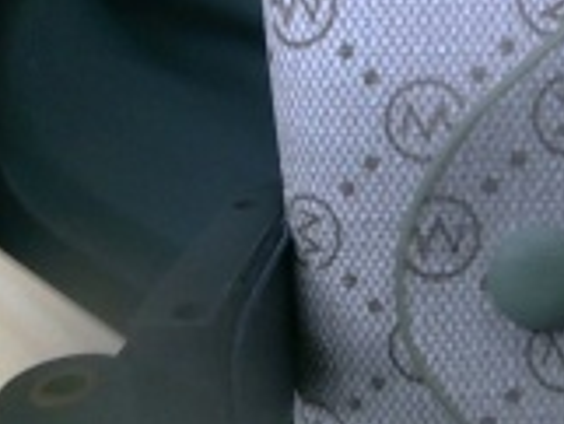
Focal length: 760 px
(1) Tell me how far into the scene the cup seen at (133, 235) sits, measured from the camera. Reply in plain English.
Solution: I can't see the cup here.
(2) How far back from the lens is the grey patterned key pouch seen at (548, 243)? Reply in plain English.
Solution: The grey patterned key pouch seen at (548, 243) sits about 7 cm away.
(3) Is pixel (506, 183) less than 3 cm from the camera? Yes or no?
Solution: no
